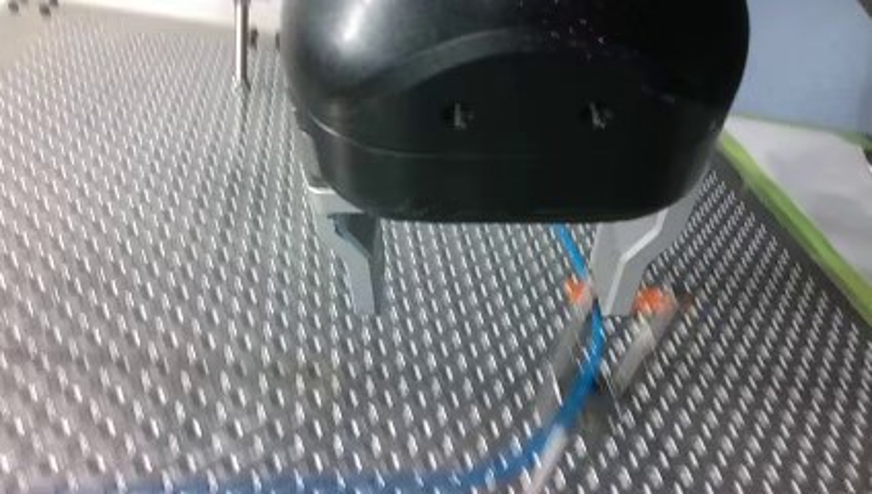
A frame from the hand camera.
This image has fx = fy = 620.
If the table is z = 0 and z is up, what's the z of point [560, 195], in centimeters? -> 23.5
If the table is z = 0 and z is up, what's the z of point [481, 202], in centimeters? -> 23.1
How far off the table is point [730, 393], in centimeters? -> 0.0
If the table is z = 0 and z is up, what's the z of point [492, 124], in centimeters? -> 24.6
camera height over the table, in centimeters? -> 28.3
